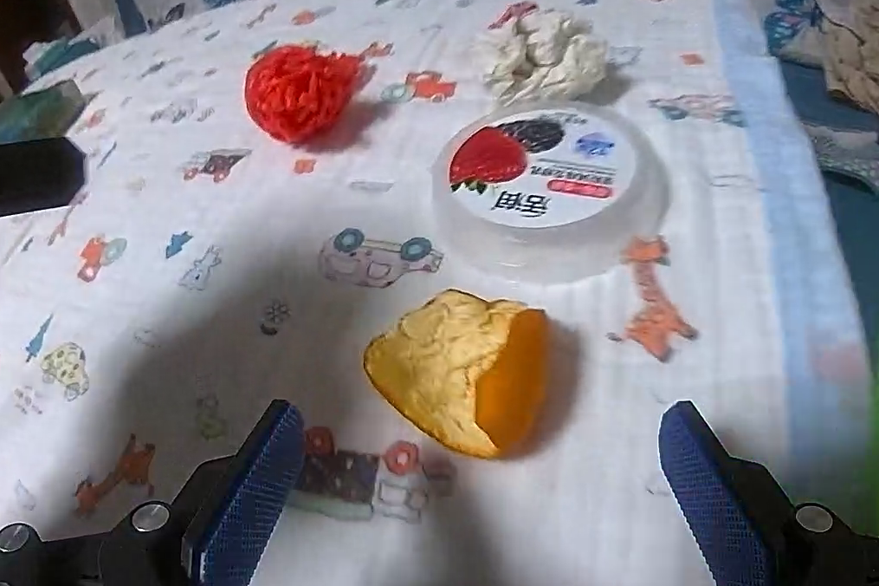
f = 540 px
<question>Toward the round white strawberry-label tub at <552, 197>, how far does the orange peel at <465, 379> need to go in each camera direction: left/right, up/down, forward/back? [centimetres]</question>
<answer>3.0 centimetres right, 5.5 centimetres up, 5.3 centimetres forward.</answer>
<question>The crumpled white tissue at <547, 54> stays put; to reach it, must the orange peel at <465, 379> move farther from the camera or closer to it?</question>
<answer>Farther.</answer>
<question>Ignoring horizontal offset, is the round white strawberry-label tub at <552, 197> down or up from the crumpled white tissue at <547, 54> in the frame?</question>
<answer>Down.</answer>
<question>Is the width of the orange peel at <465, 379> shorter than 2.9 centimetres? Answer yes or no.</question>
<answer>No.</answer>
